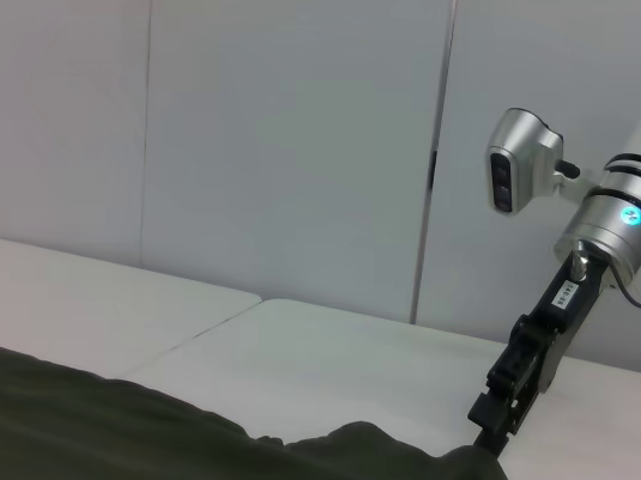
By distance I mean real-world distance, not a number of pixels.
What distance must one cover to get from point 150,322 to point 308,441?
277 mm

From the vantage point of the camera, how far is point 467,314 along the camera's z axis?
788 millimetres

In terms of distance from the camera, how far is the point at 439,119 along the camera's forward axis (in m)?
0.765

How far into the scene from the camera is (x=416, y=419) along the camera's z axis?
22.50 inches

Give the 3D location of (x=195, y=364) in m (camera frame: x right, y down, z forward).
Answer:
(-0.109, 0.109, 0.637)

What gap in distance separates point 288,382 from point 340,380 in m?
0.048

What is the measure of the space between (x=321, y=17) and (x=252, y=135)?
0.154m

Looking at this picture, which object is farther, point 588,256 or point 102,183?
point 102,183

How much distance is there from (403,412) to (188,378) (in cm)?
17.7

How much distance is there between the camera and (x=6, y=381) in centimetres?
56.6

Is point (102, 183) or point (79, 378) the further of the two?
point (102, 183)

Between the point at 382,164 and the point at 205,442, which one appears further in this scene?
the point at 382,164

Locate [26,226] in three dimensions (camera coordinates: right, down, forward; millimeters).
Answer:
(-401, -18, 988)

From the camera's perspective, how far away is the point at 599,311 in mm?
743

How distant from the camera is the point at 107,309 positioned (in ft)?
2.491

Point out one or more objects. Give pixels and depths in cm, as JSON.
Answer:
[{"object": "shirt", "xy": [59, 429], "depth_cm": 49.9}]

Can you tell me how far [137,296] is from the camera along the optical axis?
81.1 cm

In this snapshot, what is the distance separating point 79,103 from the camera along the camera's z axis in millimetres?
923
